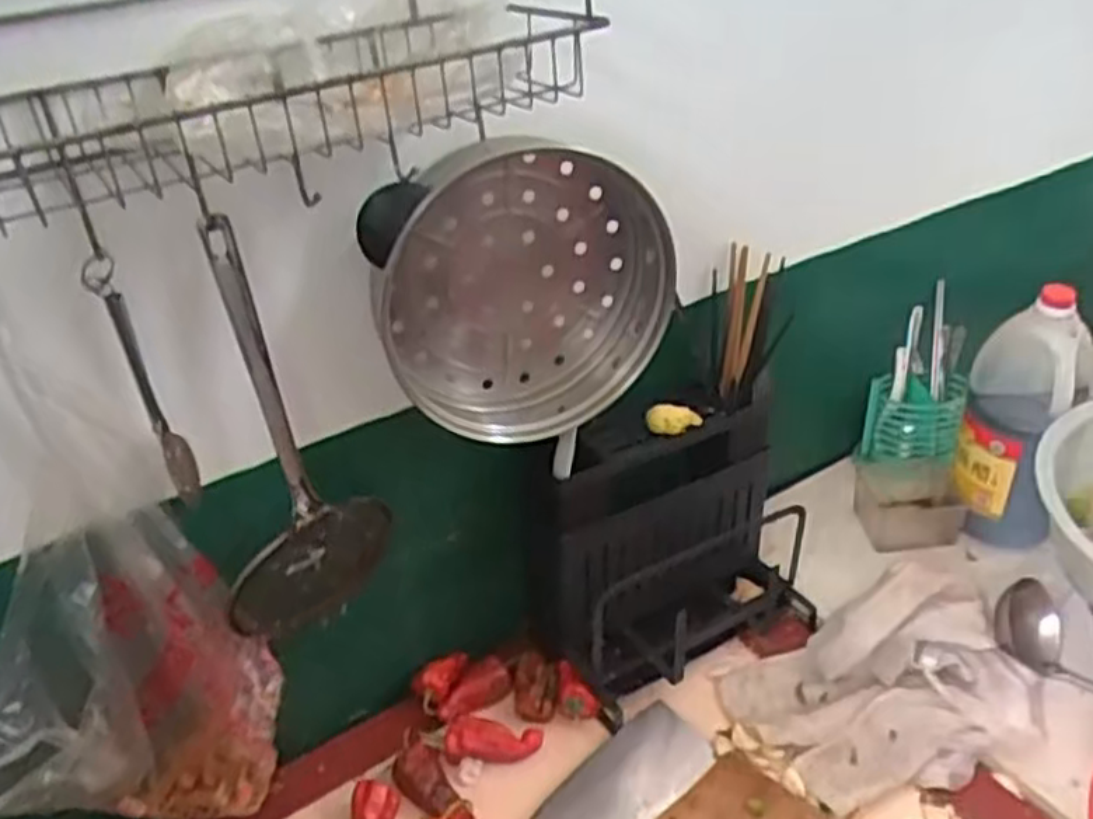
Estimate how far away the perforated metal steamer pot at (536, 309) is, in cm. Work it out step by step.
Opposite edges: (371, 290), (676, 290)
Physical span ≈ 24.5 cm
Span in the image = 676 - 371 = 305 px
Focal length ≈ 940 px
Distance from the camera = focal length × physical span / span in the image = 940 × 24.5 / 305 = 75.5 cm
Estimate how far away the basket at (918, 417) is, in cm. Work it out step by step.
Opposite edges: (864, 417), (961, 417)
Physical span ≈ 12.1 cm
Span in the image = 961 - 864 = 97 px
Distance from the camera = focal length × physical span / span in the image = 940 × 12.1 / 97 = 117.3 cm
